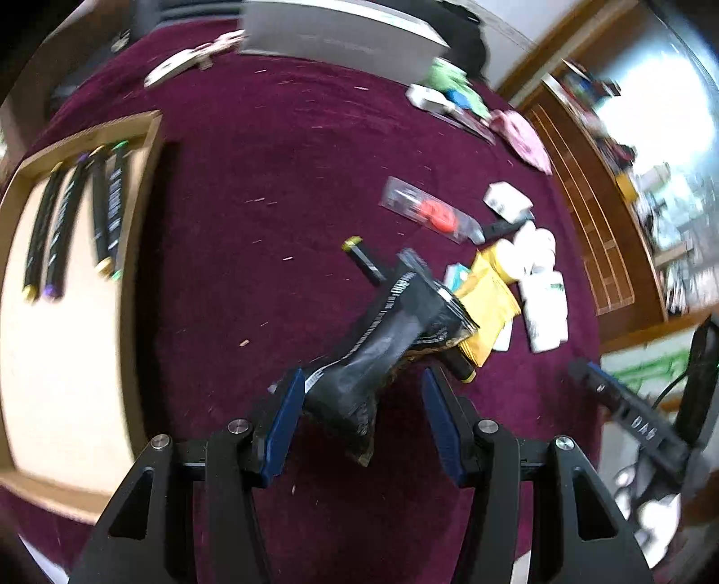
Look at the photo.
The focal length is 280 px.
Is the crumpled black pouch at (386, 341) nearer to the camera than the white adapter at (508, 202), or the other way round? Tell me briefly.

It looks like the crumpled black pouch is nearer.

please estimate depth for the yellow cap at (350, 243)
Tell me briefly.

About 0.203 m.

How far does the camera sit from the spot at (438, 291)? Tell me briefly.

Close to 0.165 m.

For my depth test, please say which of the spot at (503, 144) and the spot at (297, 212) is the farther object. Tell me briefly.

I think the spot at (503, 144).

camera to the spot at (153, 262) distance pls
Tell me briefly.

The camera is 0.152 m from the spot at (153, 262).

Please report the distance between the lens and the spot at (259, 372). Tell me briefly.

Maybe 0.162 m.

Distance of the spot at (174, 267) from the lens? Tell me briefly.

Depth: 0.158 m.

